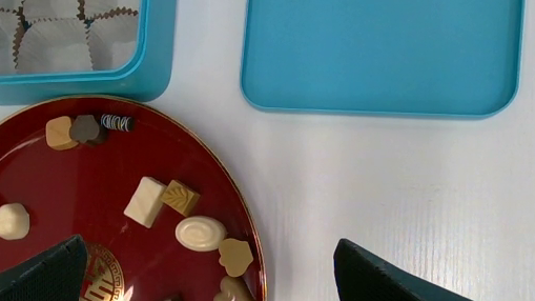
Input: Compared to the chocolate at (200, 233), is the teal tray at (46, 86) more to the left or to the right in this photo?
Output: Left.
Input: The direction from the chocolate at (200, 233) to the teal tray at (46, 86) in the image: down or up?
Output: Up.
